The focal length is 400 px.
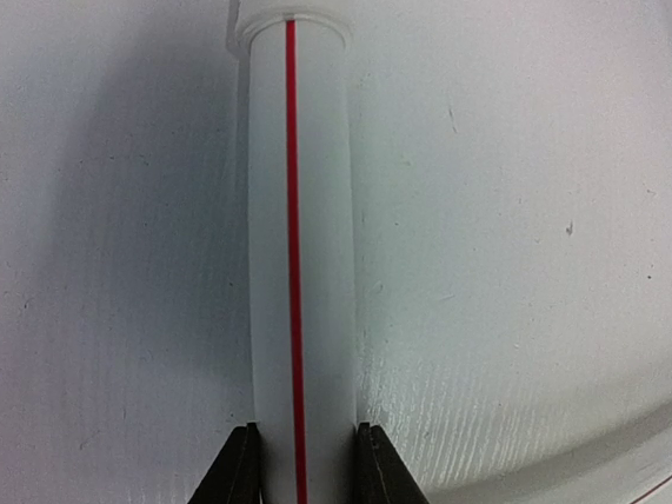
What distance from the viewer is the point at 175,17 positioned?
0.352ft

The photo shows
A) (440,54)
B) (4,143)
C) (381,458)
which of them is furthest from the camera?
(440,54)

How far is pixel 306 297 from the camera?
0.081 m

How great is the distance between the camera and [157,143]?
10.5 centimetres

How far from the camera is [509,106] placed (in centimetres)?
13.0

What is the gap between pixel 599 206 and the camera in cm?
13.8

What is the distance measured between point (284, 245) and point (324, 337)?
0.021 metres

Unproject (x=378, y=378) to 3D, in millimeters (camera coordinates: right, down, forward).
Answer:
(13, 38, 116)

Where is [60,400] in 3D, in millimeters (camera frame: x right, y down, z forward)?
(-82, 46, 96)

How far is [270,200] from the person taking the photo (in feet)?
0.274

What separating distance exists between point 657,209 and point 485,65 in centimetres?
11.1

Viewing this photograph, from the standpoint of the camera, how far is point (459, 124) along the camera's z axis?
0.125 m

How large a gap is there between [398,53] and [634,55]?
0.145 meters

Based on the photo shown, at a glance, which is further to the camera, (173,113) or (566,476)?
(566,476)

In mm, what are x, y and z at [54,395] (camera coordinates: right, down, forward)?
(-84, 44, 95)

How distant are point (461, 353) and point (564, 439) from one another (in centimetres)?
6.7

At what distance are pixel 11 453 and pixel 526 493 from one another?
0.611 feet

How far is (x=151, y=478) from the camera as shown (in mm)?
100

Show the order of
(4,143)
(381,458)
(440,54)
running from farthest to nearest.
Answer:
1. (440,54)
2. (4,143)
3. (381,458)

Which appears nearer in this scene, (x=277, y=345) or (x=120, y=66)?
(x=277, y=345)

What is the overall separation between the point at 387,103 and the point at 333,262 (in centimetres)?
6.4

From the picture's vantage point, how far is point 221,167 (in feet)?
0.358

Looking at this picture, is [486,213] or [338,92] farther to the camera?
[486,213]
